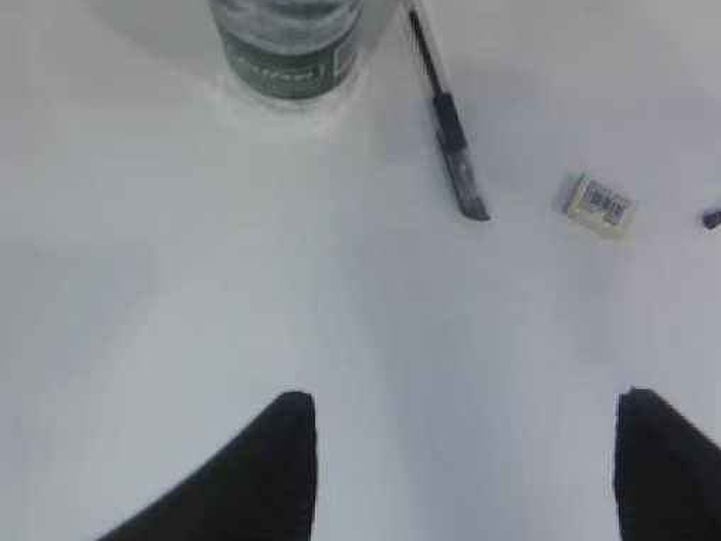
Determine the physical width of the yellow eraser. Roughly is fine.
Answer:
3 centimeters
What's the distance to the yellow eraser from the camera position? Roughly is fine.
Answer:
36 centimeters
